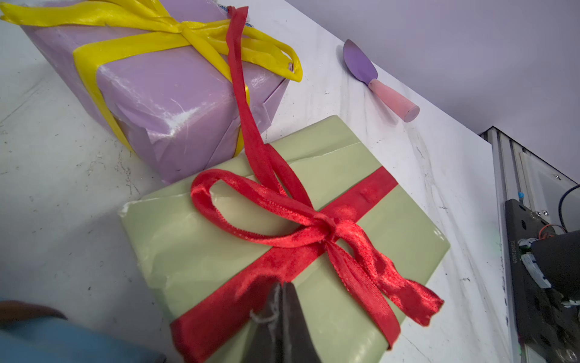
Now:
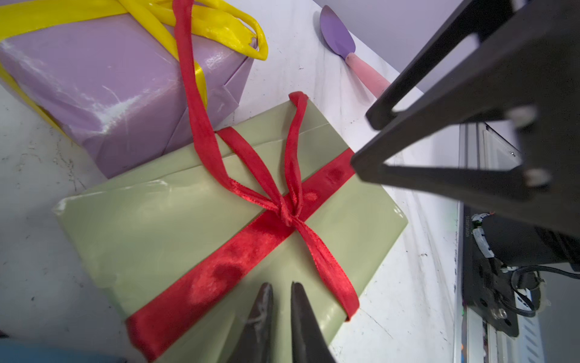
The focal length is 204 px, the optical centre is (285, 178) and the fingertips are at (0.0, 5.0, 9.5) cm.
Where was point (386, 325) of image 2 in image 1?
[430, 354]
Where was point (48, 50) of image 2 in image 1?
[133, 72]
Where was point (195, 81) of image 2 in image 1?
[245, 96]
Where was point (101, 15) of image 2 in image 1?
[170, 47]
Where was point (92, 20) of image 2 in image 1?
[164, 51]
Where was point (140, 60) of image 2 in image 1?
[199, 80]
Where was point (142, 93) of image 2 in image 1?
[201, 105]
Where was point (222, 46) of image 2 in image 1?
[264, 69]
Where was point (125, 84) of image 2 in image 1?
[188, 98]
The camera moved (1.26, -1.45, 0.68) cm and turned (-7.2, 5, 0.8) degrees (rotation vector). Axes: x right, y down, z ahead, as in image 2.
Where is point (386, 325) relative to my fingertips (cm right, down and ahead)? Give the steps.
In image 1: (430, 354)
Lens distortion: small
Corrected for the turn = (430, 354) rotated by (7.2, -5, -0.8) degrees = (396, 304)
Parallax in y = 304 − 325 = -21 px
Pixels from centre = 304 − 178 = 126 px
Depth = (focal length × move down − pixels from centre × move ahead) ÷ parallax = (204 × (-1.45) − 126 × 0.68) ÷ (-21) = (-295.8 − 85.68) ÷ (-21) = -381.48 ÷ (-21) = 18.2 cm
Right of the camera ≈ 9.1 cm
Down from the camera ≈ 12.2 cm
Offset = (right, down, depth) − fingertips = (9.1, 12.2, 18.2) − (0.0, 5.0, 9.5) = (9.1, 7.2, 8.7) cm
Is that point where the fingertips would close? no
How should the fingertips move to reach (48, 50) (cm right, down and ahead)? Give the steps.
In image 1: (133, 72)
Lens distortion: small
Corrected for the turn = (133, 72) rotated by (7.2, -5, -0.8) degrees = (87, 29)
Parallax in x = 87 − 48 = 39 px
Pixels from centre = 87 − 285 = -198 px
Depth = (focal length × move right − pixels from centre × move ahead) ÷ parallax = (204 × 1.26 − (-198) × 0.68) ÷ 39 = (257.04 − (-134.64)) ÷ 39 = 391.68 ÷ 39 = 10.0 cm
Right of the camera ≈ -11.7 cm
Down from the camera ≈ -5.9 cm
Offset = (right, down, depth) − fingertips = (-11.7, -5.9, 10.0) − (0.0, 5.0, 9.5) = (-11.7, -10.9, 0.5) cm
Is that point where the fingertips would close? no
